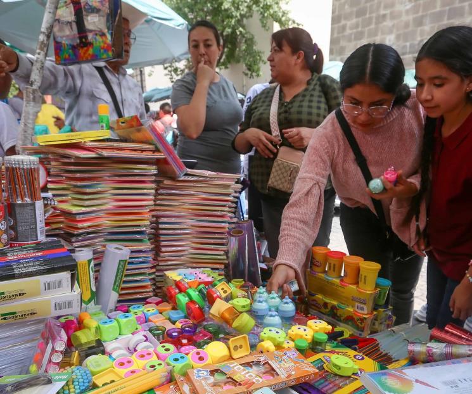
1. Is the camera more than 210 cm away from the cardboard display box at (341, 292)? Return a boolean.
False
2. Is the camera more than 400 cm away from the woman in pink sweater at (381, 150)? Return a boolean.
False
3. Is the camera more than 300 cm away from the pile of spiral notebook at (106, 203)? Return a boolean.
False
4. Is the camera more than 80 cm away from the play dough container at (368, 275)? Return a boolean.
True
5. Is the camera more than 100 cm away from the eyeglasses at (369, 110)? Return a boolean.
True
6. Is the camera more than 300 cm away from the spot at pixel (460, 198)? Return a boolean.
False
